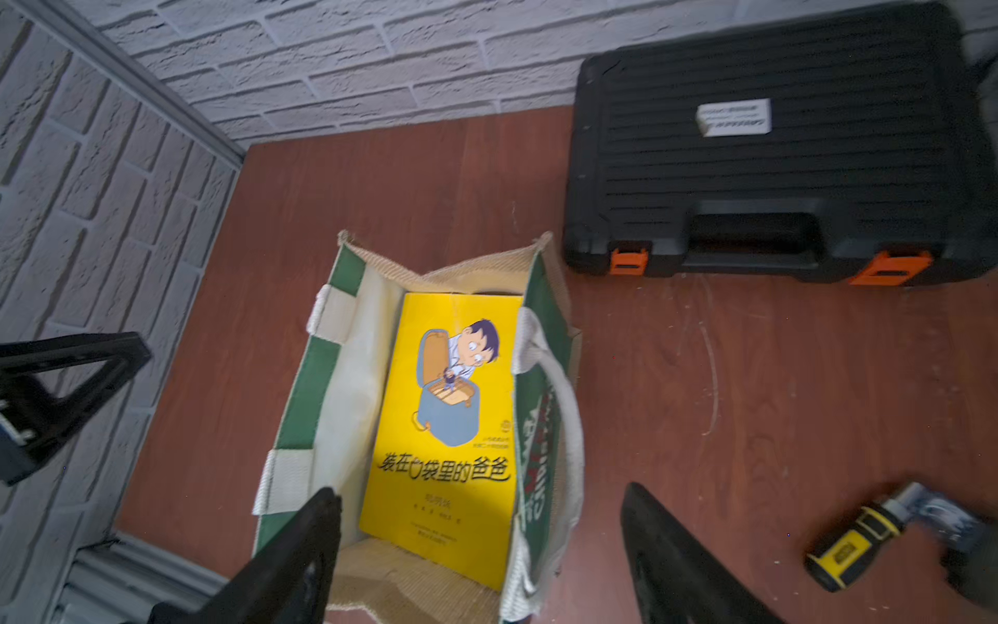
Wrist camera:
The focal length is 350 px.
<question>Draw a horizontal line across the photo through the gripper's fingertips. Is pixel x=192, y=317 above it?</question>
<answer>Yes</answer>
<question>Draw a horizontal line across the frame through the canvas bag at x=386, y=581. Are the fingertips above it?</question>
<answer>Yes</answer>
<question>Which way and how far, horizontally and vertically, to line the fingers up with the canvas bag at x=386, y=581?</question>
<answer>0.069 metres left, 0.170 metres down</answer>
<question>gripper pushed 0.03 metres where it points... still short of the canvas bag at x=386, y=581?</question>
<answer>Yes</answer>
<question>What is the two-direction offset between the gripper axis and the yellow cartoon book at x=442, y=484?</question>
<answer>0.038 metres left, 0.156 metres down</answer>
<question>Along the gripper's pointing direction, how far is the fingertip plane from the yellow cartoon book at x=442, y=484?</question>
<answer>0.131 metres</answer>
